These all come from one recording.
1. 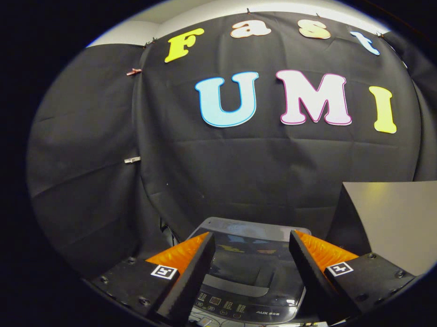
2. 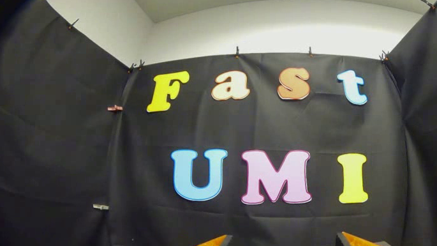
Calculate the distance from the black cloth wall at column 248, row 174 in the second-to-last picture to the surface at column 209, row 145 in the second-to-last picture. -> approx. 25.3 centimeters
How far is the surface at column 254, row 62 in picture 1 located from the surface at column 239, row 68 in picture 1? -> approx. 7.9 centimeters
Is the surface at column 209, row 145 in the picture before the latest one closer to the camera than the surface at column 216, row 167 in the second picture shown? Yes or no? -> yes
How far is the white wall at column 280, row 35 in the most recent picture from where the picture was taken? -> approx. 160.0 centimeters
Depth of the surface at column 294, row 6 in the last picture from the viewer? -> approx. 183.1 centimeters
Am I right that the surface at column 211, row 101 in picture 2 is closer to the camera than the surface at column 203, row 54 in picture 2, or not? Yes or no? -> yes
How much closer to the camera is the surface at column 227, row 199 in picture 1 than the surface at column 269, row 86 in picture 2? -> 41.1 centimeters
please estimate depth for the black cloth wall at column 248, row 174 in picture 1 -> approx. 72.5 centimeters
